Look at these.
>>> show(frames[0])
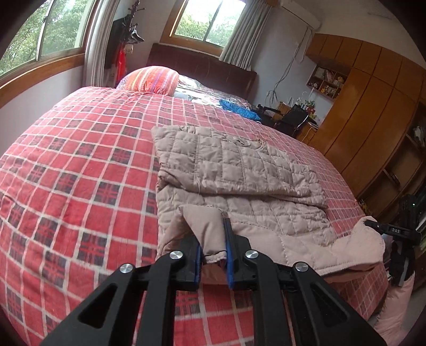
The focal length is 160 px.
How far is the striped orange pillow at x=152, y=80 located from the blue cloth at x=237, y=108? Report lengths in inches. I get 39 in.
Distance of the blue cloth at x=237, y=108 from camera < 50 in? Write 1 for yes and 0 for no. 0
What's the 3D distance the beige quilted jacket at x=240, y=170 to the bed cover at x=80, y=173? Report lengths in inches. Looks like 13 in.
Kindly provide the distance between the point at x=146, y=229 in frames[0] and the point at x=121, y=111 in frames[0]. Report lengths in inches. roughly 16 in
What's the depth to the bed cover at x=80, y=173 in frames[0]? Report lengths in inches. Roughly 9 in.
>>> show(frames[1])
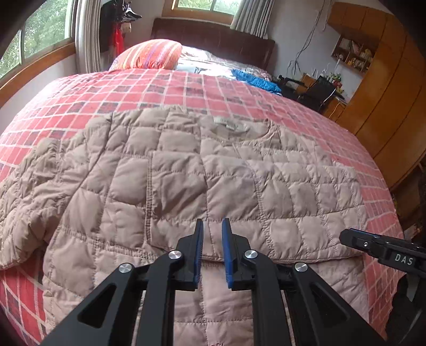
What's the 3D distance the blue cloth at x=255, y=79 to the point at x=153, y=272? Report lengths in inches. About 66 in, straight-line.
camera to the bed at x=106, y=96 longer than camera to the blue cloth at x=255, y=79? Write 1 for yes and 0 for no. 0
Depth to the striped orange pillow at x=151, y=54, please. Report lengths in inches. 33 in, roughly.
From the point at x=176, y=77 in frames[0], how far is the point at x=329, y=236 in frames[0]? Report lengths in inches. ~68 in
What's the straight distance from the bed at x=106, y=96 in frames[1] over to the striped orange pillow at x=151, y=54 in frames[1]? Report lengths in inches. Best guess: 36 in.
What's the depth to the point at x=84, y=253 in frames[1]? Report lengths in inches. Roughly 4 in from the viewpoint.
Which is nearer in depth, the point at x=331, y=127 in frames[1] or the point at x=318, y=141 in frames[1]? It's the point at x=318, y=141 in frames[1].
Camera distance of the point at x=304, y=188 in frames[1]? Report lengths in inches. Roughly 8 in.
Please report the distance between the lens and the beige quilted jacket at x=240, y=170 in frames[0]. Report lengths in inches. About 14 in.
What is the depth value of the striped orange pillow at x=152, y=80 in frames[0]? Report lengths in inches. Maybe 44 in.
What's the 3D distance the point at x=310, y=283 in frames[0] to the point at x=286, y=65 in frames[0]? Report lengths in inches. They're about 133 in apart.
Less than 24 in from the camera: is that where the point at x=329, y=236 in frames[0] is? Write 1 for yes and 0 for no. 1
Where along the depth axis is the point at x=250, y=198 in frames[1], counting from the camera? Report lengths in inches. 7 in.
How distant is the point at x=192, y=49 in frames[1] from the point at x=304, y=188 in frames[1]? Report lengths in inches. Estimated: 87 in.
